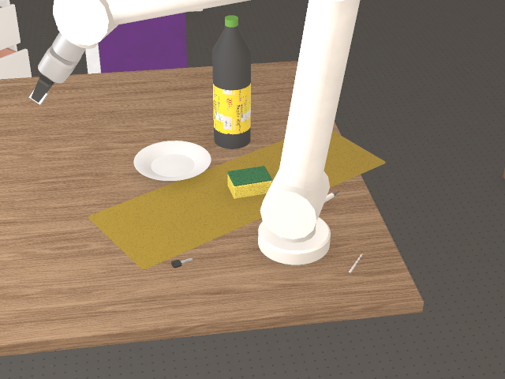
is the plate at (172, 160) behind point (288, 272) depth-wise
yes
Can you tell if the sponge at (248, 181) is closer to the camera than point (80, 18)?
no
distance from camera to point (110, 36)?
around 318 cm
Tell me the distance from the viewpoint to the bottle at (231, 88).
around 191 cm
